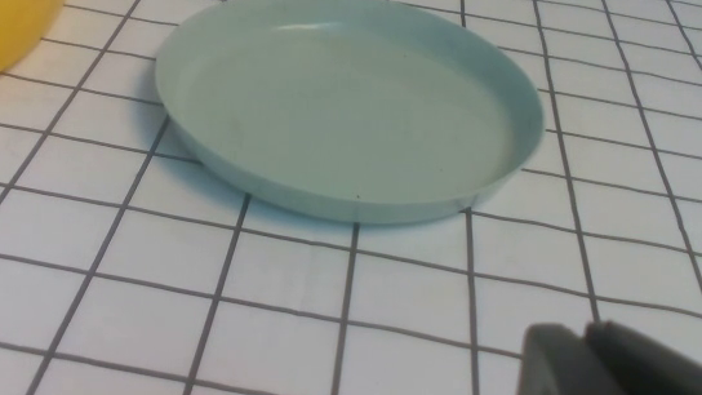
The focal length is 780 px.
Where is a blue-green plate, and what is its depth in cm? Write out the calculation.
Position in the image: (347, 101)
Endpoints: (155, 76), (541, 140)
Apparent size = sqrt((541 - 155)^2 + (140 - 76)^2) = 391 px
Real size: about 18.8 cm
Depth = focal length * real size / apparent size = 780 * 18.8 / 391 = 37.5 cm
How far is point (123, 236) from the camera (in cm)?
32.7
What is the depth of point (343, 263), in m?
0.327
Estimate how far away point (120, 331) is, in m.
0.289
